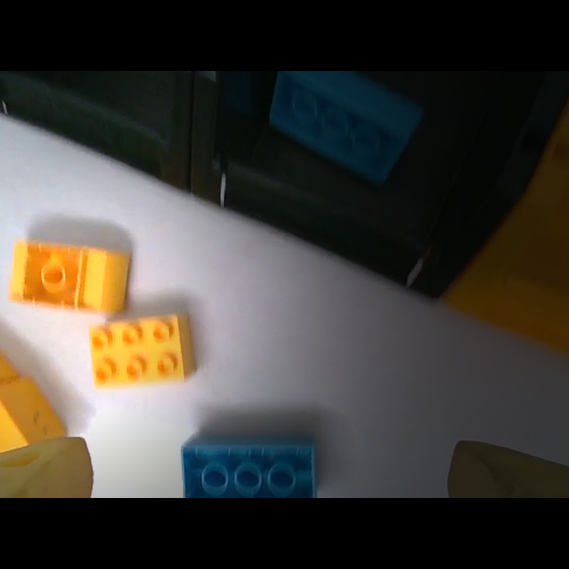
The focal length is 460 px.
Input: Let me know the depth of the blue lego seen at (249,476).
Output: 21.7 cm
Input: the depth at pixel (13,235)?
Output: 25.4 cm
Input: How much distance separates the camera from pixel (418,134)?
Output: 22.9 cm
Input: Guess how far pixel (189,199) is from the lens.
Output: 24.4 cm
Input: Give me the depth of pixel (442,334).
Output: 22.9 cm
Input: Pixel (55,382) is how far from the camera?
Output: 24.9 cm
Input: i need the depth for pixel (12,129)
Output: 25.6 cm
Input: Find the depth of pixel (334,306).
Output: 23.5 cm
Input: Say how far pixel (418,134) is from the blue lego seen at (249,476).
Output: 18.5 cm
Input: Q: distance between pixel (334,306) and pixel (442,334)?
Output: 5.4 cm
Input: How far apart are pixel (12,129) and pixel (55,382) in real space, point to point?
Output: 14.6 cm
